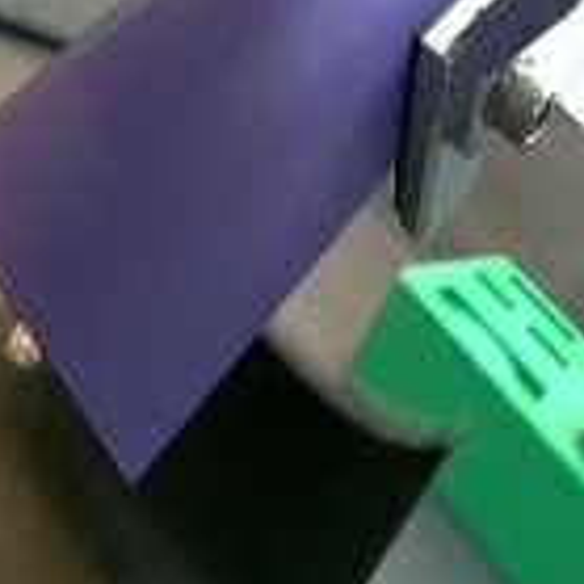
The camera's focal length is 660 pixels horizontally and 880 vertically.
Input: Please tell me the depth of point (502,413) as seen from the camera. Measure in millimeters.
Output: 287 mm
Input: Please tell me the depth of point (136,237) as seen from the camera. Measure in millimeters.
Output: 100 mm
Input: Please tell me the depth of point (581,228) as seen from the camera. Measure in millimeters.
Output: 535 mm
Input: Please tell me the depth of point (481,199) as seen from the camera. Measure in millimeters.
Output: 573 mm
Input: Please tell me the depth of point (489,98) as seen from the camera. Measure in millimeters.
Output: 110 mm
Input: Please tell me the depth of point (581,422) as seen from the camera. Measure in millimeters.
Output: 325 mm
